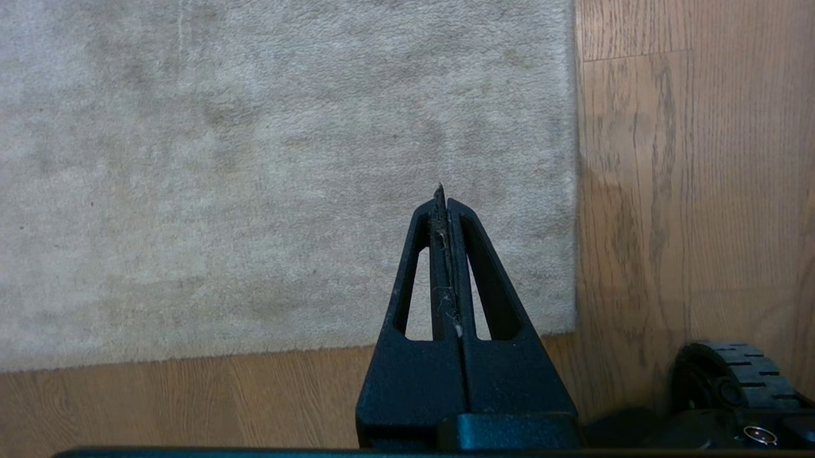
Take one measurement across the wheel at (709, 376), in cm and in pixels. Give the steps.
Physical size ≈ 12.2 cm
Edges: (671, 378), (780, 374)
Size in pixels = √((780 - 671)² + (378 - 374)²) = 109 px
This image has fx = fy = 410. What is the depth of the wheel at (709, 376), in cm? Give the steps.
Distance from the camera = focal length · physical size / size in pixels = 410 · 12.2 / 109 = 45.9 cm
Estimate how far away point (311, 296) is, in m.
0.55
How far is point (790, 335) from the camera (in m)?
0.53
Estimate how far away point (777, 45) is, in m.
0.47
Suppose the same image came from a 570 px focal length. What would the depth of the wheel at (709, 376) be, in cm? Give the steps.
Distance from the camera = focal length · physical size / size in pixels = 570 · 12.2 / 109 = 63.8 cm
